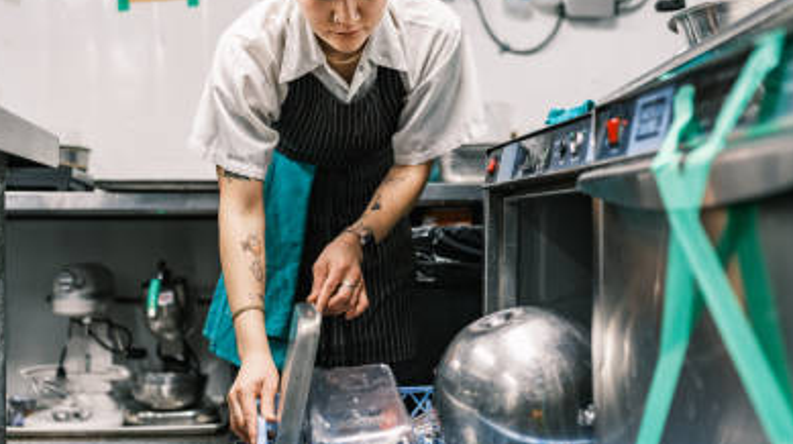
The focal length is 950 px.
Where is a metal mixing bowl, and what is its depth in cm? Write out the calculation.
Location: (514, 381)
Edges: (439, 414), (588, 349)
Span in pixels = √((588 - 439)² + (414 - 349)²) = 163 px
Physical span ≈ 26.9 cm
Distance from the camera = focal length · physical span / span in pixels = 950 · 26.9 / 163 = 156.8 cm
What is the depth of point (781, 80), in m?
1.059
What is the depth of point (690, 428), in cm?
120.4
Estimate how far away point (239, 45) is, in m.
2.103
